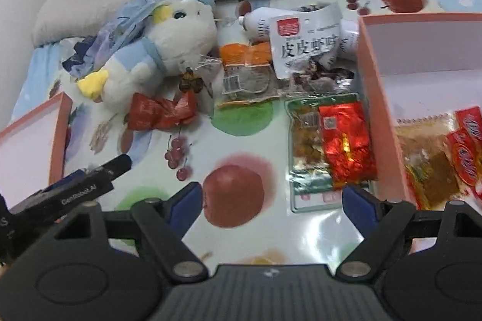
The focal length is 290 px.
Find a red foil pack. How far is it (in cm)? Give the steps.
Position in the image: (162, 114)
Endpoints: (161, 97), (162, 130)
Size in pixels = sqrt((162 - 161)^2 + (130 - 97)^2) = 33 px
Real size: about 5.0 cm
Depth = focal length * real size / size in pixels = 290 * 5.0 / 33 = 43.9 cm
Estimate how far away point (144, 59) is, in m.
0.392
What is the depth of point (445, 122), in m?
0.337
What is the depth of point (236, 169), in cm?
36.9
